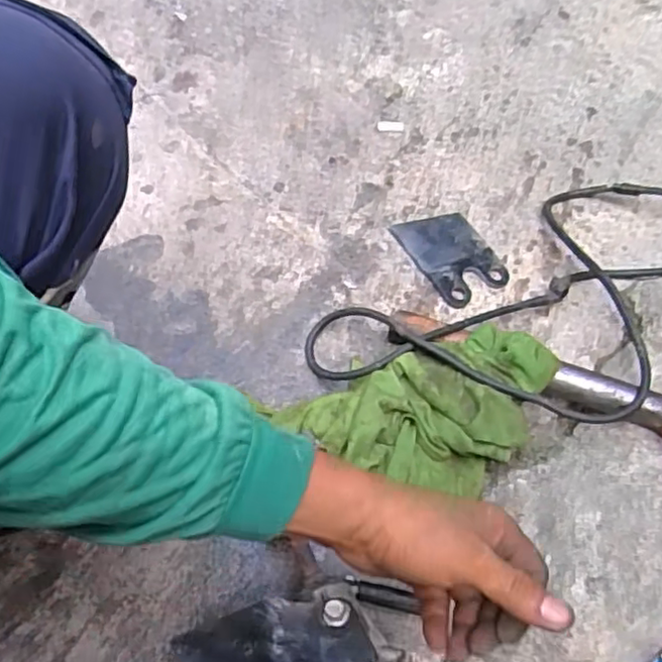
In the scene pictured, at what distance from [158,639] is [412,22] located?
853 millimetres

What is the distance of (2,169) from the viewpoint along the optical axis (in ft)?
1.031

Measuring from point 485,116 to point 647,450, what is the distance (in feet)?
1.532

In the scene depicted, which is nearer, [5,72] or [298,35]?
[5,72]

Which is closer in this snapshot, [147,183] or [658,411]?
[658,411]

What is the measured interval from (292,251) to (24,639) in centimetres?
47.2

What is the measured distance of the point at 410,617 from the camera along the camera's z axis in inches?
22.03

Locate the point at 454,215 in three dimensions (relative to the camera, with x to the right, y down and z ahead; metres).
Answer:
(0.139, -0.129, 0.791)

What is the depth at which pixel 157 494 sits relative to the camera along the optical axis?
31.5 centimetres

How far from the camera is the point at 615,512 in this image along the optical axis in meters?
0.603

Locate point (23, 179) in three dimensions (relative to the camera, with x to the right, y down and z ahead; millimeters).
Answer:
(-150, -73, 318)

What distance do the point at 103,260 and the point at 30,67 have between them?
0.412 m

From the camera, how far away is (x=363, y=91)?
890 mm

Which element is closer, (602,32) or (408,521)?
(408,521)

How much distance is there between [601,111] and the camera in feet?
3.027

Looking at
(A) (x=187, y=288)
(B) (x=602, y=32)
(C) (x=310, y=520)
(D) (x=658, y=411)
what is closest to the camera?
(C) (x=310, y=520)

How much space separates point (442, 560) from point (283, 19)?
2.639ft

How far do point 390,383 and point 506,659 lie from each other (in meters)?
0.259

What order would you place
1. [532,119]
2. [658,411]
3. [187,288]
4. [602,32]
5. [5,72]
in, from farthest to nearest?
[602,32], [532,119], [187,288], [658,411], [5,72]

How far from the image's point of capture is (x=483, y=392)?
619 millimetres

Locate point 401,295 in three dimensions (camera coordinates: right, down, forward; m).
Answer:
(0.075, -0.037, 0.737)

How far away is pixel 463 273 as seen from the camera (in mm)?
753

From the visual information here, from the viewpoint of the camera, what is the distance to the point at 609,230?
2.689 ft
